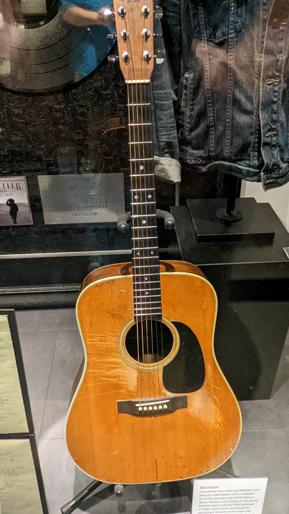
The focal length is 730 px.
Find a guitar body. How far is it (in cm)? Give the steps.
Pixel: (149, 379)
Opposite edges: (131, 264), (155, 480)
Apparent span = sqrt((155 - 131)^2 + (480 - 264)^2) = 217 px
Actual span: about 46.5 cm
Depth = focal length * actual span / apparent span = 730 * 46.5 / 217 = 156.4 cm
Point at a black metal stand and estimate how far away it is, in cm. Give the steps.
Pixel: (231, 201)
Opposite edges: (228, 221), (233, 175)
Apparent span = sqrt((233 - 228)^2 + (221 - 175)^2) = 46 px
Actual span: about 11.2 cm
Depth = focal length * actual span / apparent span = 730 * 11.2 / 46 = 177.7 cm
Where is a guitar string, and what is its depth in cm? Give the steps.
Pixel: (136, 247)
Opposite edges: (127, 30), (144, 387)
Apparent span = sqrt((144 - 127)^2 + (387 - 30)^2) = 357 px
Actual span: about 70.4 cm
Depth = focal length * actual span / apparent span = 730 * 70.4 / 357 = 144.0 cm
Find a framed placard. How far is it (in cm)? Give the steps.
Pixel: (81, 198)
Opposite edges: (41, 199), (124, 196)
Apparent span = sqrt((124 - 41)^2 + (199 - 196)^2) = 83 px
Actual span: about 22.1 cm
Depth = focal length * actual span / apparent span = 730 * 22.1 / 83 = 194.4 cm
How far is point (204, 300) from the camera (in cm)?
153.1
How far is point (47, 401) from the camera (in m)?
1.881
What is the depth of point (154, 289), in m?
1.508
